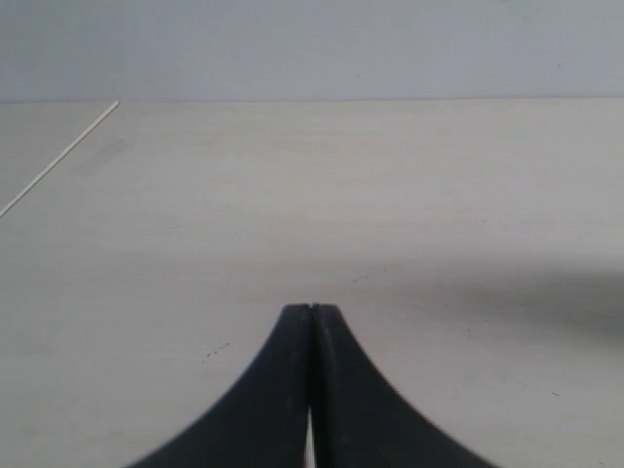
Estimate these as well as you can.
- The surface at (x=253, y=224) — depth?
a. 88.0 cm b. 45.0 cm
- b.
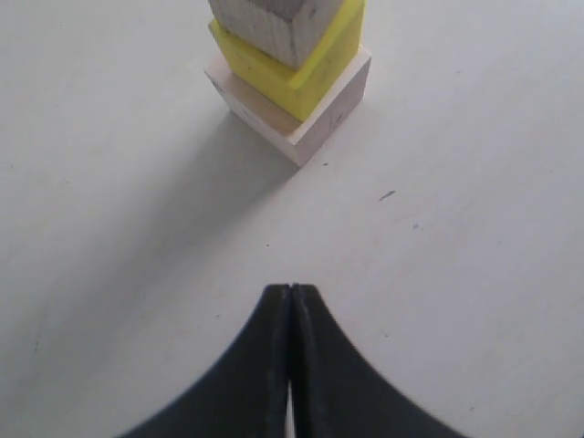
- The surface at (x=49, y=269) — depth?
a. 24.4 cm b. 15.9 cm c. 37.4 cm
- c.
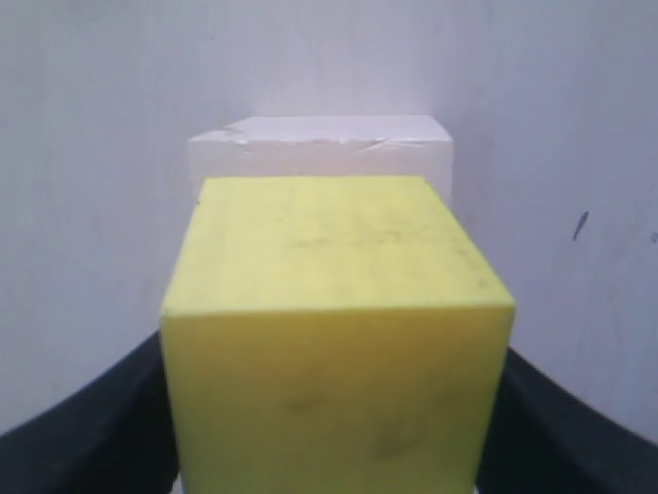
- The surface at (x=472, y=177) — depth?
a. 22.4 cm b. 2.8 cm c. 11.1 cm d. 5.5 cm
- a.
